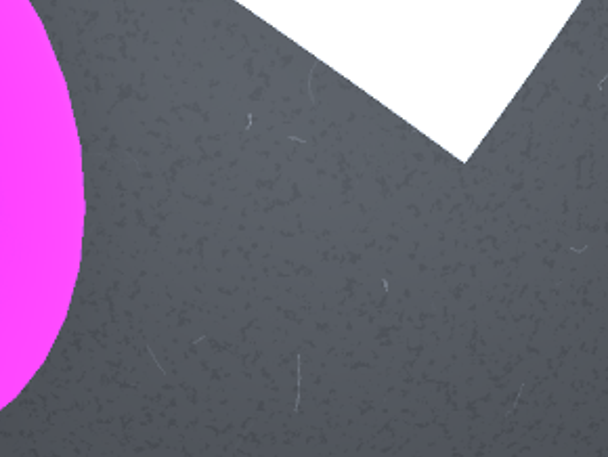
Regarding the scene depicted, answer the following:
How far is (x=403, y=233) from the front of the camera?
276mm

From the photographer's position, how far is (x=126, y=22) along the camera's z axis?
250 mm

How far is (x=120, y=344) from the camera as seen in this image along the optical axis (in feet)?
0.944

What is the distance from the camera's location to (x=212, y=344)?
11.35 inches

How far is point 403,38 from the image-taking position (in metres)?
0.177

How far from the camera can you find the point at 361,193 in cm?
27.1

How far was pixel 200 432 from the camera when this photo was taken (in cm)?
30.1
